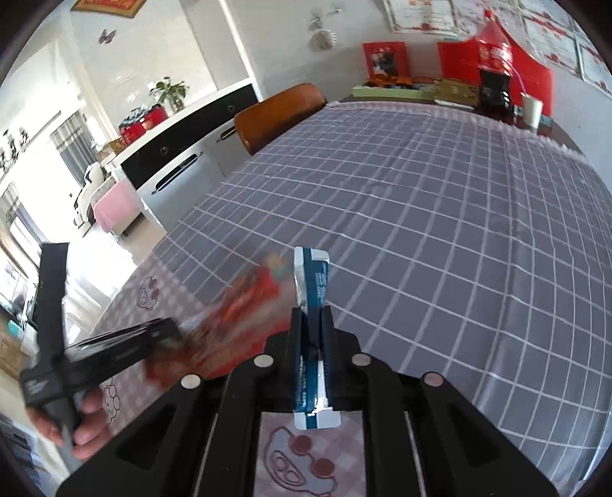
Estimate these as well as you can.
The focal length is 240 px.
Question: What is the distance between the camera and the spot at pixel (142, 174)? A rough figure will do. Reply in plain English.
Answer: The spot at pixel (142, 174) appears at a camera distance of 0.81m.

Question: Locate a red wrapper and estimate the distance from the camera (m).
Answer: (245, 302), 0.23m

Question: Which object has the greater depth, the spot at pixel (178, 274) or the spot at pixel (352, 257)? Reply in plain English.
Answer: In terms of distance to the camera, between the spot at pixel (178, 274) and the spot at pixel (352, 257) the larger belongs to the spot at pixel (178, 274).

Question: Looking at this photo, is the blue-and-white foil wrapper farther from the camera than the spot at pixel (373, 121)? Write 1 for yes and 0 for no.
Answer: 0

Question: Point to the grey-blue checked cloth.
Answer: (440, 214)

